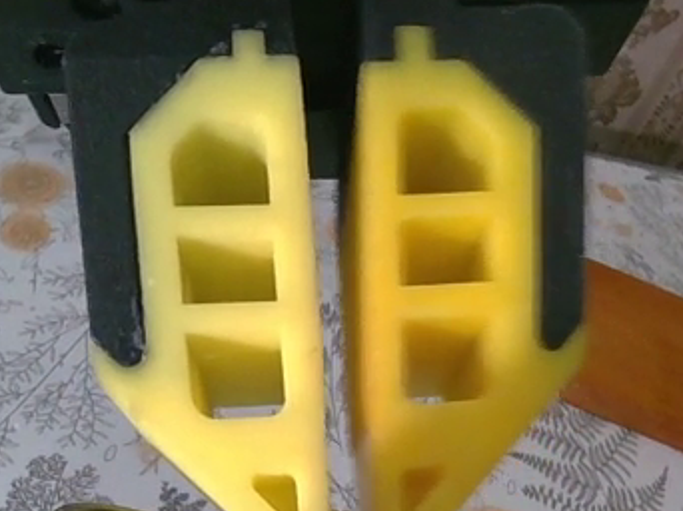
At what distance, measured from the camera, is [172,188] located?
0.290ft

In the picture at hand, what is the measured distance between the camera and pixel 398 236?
89mm

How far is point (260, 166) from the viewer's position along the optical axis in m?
0.095

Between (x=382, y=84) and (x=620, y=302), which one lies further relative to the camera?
(x=620, y=302)

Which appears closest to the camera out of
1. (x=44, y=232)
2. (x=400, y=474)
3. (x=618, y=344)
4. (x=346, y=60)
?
(x=400, y=474)

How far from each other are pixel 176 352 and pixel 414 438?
0.029 m

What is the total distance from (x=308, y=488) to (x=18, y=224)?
15.61 inches

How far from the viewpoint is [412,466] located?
0.287ft

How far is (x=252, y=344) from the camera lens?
8.8cm

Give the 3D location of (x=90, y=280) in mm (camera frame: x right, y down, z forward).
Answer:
(-28, 3, 87)

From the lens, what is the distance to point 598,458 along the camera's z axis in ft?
1.412

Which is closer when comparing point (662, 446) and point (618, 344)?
point (662, 446)

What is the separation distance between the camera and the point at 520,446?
0.420 m

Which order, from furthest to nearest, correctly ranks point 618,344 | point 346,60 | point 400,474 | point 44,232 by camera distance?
point 618,344
point 44,232
point 346,60
point 400,474

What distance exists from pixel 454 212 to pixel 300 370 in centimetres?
2.5

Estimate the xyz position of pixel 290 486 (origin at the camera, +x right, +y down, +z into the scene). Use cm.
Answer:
(-0.6, 2.7, 8.9)

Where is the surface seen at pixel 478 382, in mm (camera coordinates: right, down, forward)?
(16, 15, 92)

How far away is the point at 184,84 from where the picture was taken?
9.0 cm

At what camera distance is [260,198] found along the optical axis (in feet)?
0.329

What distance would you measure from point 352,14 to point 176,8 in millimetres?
25

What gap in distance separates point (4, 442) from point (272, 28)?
30.6 cm

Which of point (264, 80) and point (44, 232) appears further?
point (44, 232)
